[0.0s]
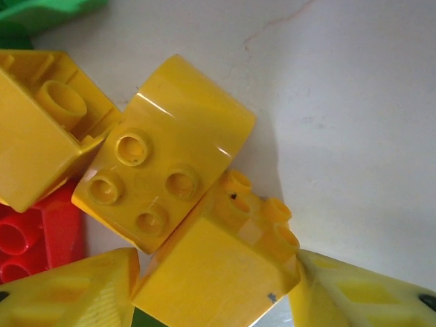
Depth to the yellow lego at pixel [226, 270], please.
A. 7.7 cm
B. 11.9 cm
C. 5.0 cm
A
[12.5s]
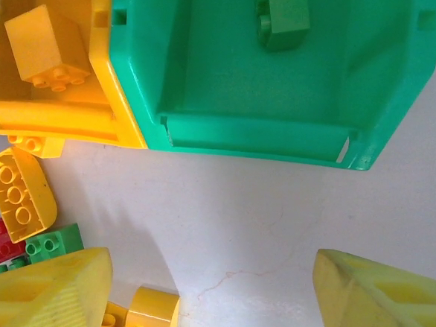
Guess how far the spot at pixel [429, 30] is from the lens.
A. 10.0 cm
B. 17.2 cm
A
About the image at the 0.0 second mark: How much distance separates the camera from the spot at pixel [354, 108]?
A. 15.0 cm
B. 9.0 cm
B
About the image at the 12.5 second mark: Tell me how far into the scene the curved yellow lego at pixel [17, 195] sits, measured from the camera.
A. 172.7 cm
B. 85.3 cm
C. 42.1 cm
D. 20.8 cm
D
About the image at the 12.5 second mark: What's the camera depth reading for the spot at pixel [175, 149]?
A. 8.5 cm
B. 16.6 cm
B
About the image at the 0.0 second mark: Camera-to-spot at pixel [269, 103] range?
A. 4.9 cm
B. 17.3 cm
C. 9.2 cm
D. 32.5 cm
C
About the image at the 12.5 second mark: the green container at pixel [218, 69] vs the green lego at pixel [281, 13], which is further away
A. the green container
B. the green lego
A
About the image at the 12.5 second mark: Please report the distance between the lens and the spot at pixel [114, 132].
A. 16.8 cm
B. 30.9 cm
A
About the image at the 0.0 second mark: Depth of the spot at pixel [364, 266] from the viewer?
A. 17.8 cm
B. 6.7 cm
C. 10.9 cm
C
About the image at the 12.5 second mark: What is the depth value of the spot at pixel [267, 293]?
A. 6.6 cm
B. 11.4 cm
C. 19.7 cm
C
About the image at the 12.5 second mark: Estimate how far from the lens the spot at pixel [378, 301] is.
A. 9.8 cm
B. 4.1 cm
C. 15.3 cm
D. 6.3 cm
D
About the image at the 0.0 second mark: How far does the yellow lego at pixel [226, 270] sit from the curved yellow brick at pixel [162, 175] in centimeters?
3.0 cm.
